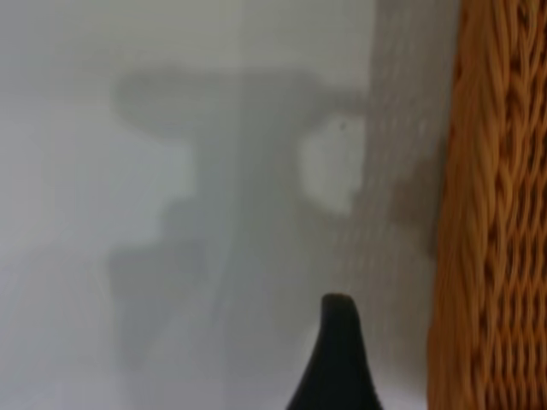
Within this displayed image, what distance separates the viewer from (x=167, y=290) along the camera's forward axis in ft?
0.800

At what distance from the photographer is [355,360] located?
9.6 cm

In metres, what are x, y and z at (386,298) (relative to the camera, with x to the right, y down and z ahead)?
(0.053, 0.043, 0.257)

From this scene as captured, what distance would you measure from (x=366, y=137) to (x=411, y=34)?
0.052m

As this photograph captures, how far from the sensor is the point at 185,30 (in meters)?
0.235

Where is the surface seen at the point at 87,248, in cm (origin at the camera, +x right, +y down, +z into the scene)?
(-8.6, 1.7, 23.8)

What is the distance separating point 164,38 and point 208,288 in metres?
0.115

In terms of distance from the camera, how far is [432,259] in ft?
0.845

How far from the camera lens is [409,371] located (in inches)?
10.31

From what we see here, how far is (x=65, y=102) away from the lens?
0.231 meters

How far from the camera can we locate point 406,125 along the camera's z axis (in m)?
0.249

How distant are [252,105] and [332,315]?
148 mm

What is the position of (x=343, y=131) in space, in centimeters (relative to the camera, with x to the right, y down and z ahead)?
(3.0, -3.7, 24.6)

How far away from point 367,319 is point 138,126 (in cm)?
14.1

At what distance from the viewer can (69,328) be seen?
0.240 metres

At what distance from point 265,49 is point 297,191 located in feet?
0.219

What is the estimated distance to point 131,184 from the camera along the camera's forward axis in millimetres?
237

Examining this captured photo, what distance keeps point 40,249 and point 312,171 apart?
0.128 metres
